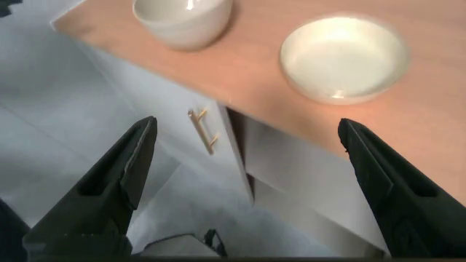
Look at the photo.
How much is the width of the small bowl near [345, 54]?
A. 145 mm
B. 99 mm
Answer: A
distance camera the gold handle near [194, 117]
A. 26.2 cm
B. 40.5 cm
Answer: B
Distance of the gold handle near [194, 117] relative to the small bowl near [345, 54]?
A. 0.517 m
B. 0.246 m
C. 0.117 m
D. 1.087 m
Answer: B
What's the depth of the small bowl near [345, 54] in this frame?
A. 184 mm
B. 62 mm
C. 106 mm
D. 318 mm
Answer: D
